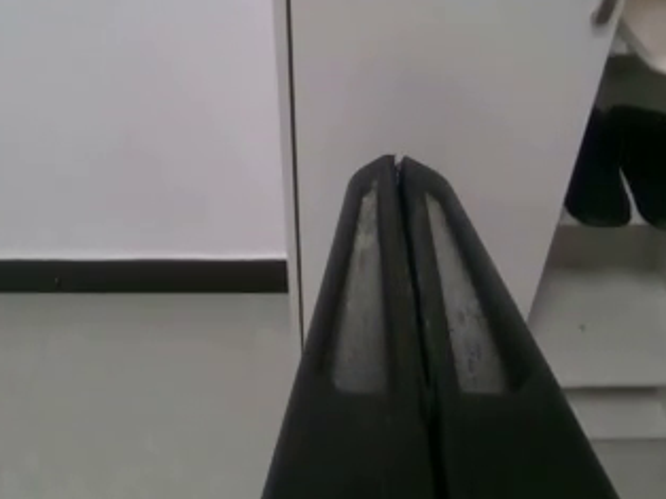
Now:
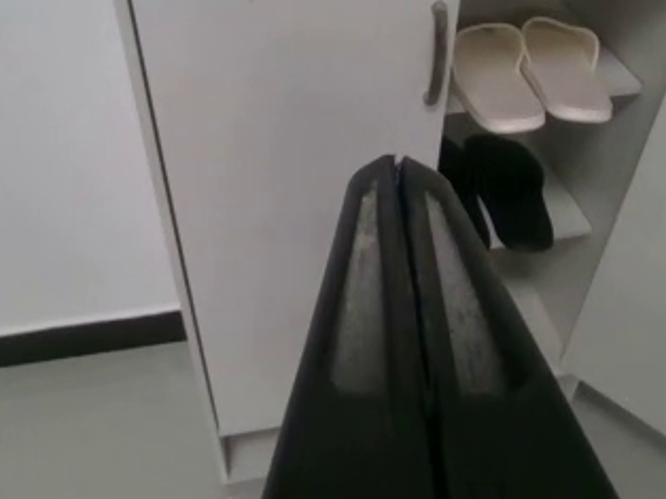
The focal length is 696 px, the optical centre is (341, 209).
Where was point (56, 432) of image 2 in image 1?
[141, 363]
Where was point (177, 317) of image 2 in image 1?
[282, 266]
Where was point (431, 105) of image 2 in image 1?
[600, 26]
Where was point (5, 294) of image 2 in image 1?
[110, 217]
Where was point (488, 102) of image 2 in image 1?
[661, 41]
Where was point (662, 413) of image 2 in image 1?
out of view
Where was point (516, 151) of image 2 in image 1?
out of view
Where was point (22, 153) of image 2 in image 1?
[145, 69]
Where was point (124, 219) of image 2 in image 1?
[235, 153]
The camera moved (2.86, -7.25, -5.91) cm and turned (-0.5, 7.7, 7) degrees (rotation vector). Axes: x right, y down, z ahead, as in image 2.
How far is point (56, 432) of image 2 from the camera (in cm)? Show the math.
Match in image 1: (141, 363)
Lens distortion: small
With the camera's turn undone = (141, 363) rotated by (0.5, -7.7, -7) degrees = (57, 394)
Disparity in y = 394 - 432 = -38 px
Pixels from centre = 394 - 209 = 185 px
Depth = (focal length × move down - pixels from centre × move ahead) / disparity = (696 × (-7.25) - 185 × (-5.91)) / (-38) = (-5046 - (-1093.35)) / (-38) = -3952.65 / (-38) = 104.0 cm
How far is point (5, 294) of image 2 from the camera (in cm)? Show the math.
Match in image 1: (110, 217)
Lens distortion: small
With the camera's turn undone = (110, 217) rotated by (0.5, -7.7, -7) degrees = (3, 247)
Disparity in y = 247 - 294 = -47 px
Pixels from centre = 247 - 209 = 38 px
Depth = (focal length × move down - pixels from centre × move ahead) / disparity = (696 × (-7.25) - 38 × (-5.91)) / (-47) = (-5046 - (-224.58)) / (-47) = -4821.42 / (-47) = 102.6 cm
